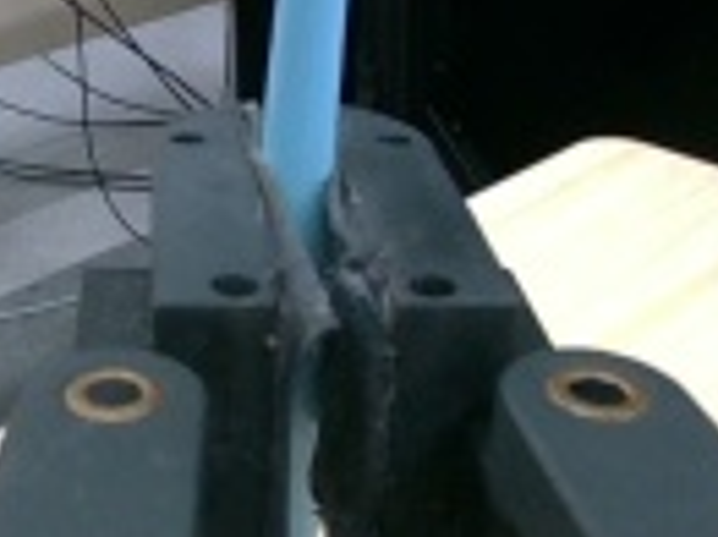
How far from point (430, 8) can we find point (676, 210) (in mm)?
951

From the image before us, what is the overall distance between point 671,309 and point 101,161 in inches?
72.54

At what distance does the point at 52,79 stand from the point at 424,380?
2383 mm

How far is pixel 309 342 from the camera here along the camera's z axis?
87mm

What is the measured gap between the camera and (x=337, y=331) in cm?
8.7

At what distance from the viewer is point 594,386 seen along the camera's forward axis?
0.079 meters

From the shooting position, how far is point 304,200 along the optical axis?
0.101 metres

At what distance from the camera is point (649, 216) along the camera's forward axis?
24.59 inches

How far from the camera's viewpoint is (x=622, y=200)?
641 millimetres

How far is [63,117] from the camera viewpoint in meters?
2.309

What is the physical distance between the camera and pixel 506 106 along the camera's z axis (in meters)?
1.546

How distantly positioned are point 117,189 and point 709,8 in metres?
1.288

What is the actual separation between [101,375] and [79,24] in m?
1.875

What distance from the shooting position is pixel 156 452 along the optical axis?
68mm

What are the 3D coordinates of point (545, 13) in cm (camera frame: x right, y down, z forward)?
(21.8, -30.5, 143.5)

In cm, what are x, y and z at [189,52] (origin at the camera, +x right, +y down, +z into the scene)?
(-30.5, -38.7, 208.8)

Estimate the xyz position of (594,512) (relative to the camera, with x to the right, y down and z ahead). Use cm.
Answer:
(1.2, 1.2, 6.7)
